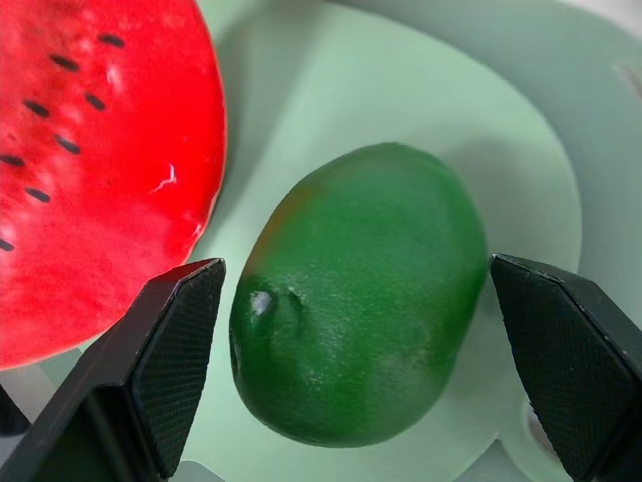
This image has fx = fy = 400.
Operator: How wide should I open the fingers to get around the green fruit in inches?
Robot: 2.0 inches
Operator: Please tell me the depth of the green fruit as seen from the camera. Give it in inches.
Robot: 3.1 inches
